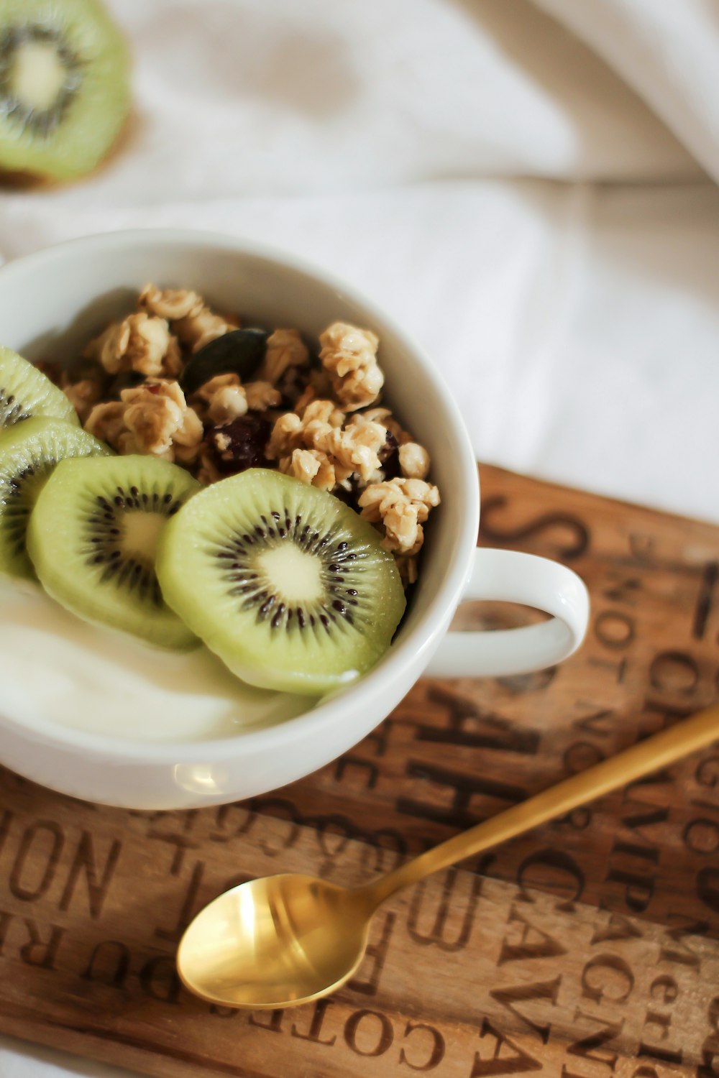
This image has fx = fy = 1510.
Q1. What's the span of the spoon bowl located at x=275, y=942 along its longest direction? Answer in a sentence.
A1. I'd put the spoon bowl located at x=275, y=942 at 3.8 cm.

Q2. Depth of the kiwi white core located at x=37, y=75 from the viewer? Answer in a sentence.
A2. It's roughly 35.4 cm from the lens.

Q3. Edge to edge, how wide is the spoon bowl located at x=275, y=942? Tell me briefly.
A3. Looks like 2.4 cm.

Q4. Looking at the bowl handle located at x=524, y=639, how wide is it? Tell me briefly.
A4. Best guess: 3.3 cm.

